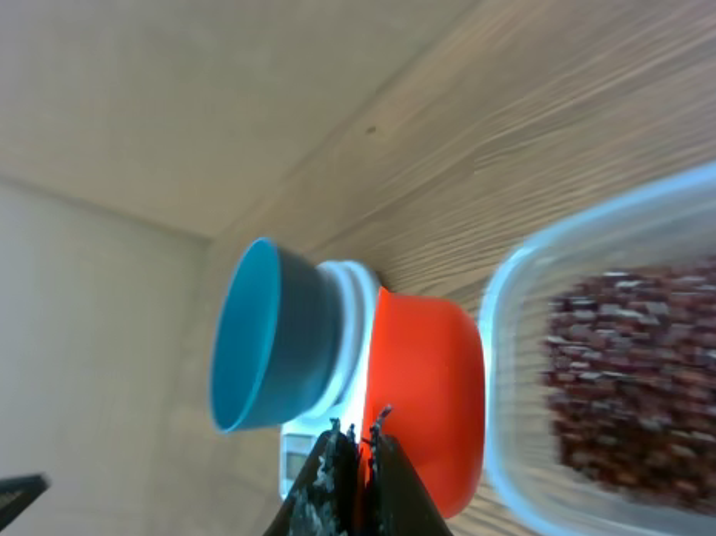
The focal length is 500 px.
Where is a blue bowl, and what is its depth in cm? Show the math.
Pixel: (277, 321)
Edge pixels: (258, 428), (293, 254)
Span in pixels = √((293 − 258)² + (428 − 254)²) = 177 px
True span ≈ 13.9 cm
Distance from the camera = focal length × true span / span in pixels = 500 × 13.9 / 177 = 39.3 cm
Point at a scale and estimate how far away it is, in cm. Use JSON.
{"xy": [353, 282], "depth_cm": 42.7}
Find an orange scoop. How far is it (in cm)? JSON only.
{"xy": [428, 384], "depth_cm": 11.4}
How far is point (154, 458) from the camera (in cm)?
109.6
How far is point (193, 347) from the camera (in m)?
1.08
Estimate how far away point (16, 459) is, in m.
0.98
